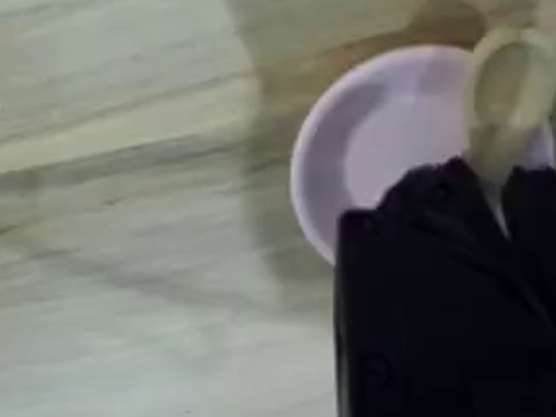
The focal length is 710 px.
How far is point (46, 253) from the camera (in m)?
0.226
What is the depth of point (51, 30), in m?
0.200
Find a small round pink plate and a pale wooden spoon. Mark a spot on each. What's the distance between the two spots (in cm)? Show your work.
Small round pink plate: at (363, 153), depth ≈ 21.2 cm
Pale wooden spoon: at (508, 106), depth ≈ 20.3 cm
Difference in the image plane ≈ 4.3 cm
Depth difference = 21.2 − 20.3 = 0.9 cm
Straight-line distance = √(difference in the image plane² + depth difference²) = √(4.3² + 0.9²) = 4.4 cm
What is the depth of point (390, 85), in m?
0.204
